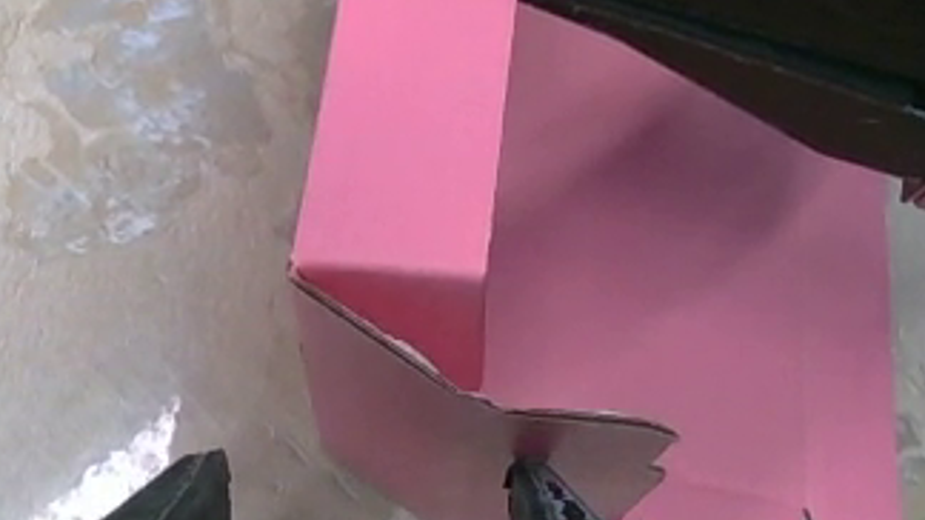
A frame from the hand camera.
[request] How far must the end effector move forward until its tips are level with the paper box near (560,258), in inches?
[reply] 3.4 in
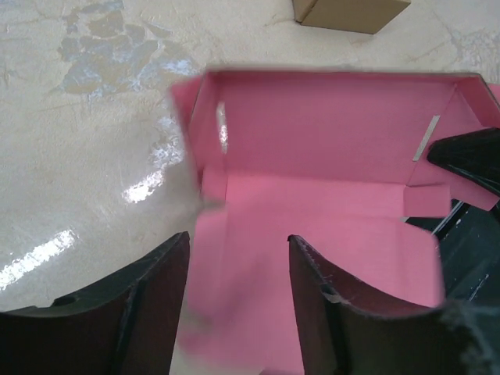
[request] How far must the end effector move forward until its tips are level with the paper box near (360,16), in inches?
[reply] 9.5 in
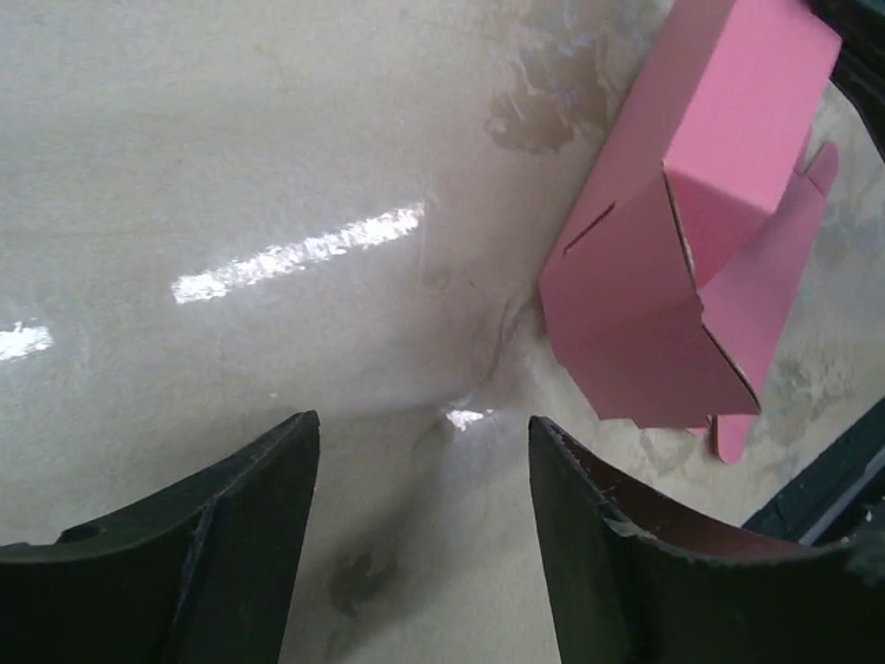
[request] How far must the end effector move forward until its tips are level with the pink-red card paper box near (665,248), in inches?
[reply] 0.2 in
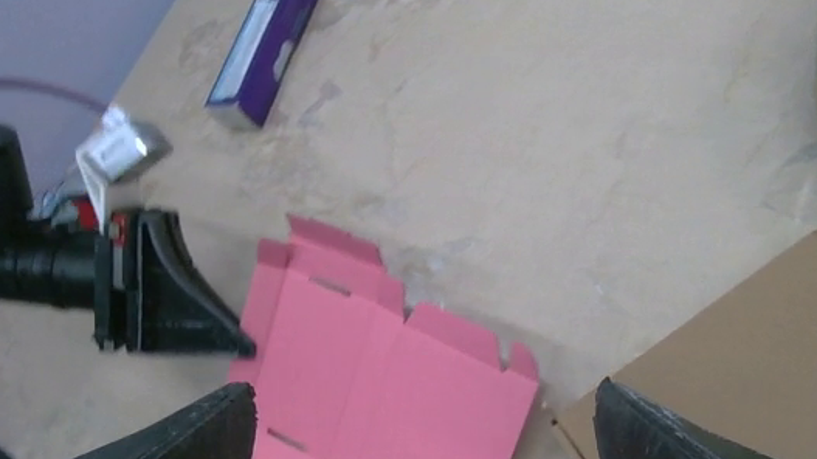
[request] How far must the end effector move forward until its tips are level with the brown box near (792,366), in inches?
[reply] 3.6 in
